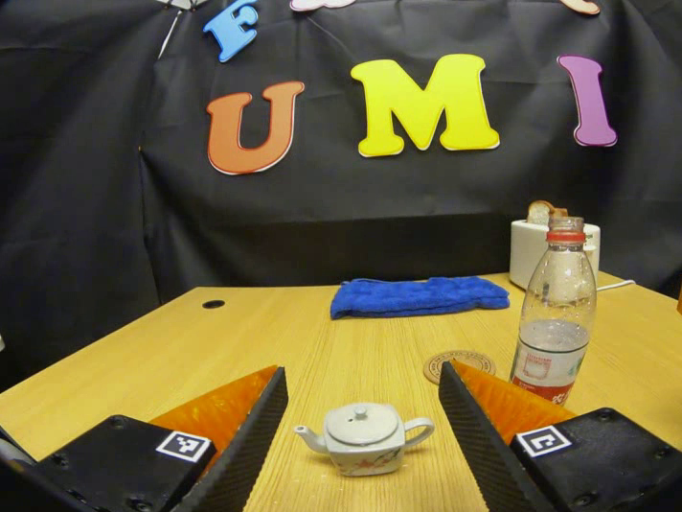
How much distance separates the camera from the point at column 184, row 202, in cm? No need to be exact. It's about 80 cm away.
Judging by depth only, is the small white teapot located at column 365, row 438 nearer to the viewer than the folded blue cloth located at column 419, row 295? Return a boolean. true
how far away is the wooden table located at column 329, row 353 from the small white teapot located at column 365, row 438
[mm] That's roughly 250 mm.
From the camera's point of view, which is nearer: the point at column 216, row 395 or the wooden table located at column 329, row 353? The point at column 216, row 395 is closer to the camera.
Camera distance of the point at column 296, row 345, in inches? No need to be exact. That's 18 in.
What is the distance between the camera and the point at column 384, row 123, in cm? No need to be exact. Looks like 66 cm.
